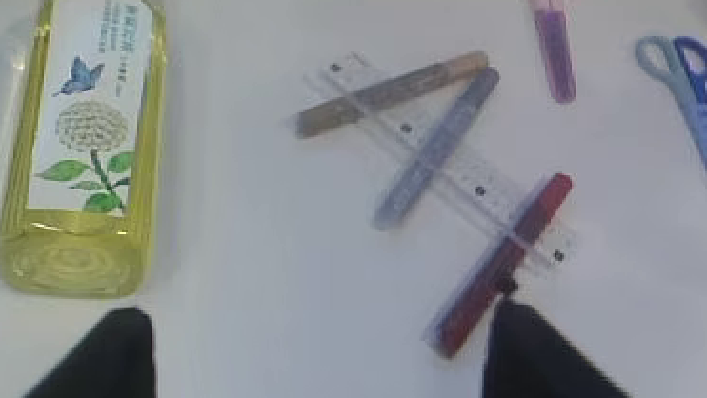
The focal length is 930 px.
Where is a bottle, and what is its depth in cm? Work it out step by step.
Position in the image: (77, 225)
Edge pixels: (26, 92), (160, 109)
Span in pixels = √((160 - 26)² + (109 - 92)²) = 135 px
Actual span ≈ 5.5 cm
Distance from the camera = focal length · actual span / span in pixels = 930 · 5.5 / 135 = 37.9 cm
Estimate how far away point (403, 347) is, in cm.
43.0
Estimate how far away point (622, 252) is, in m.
0.496
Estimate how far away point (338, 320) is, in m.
0.429
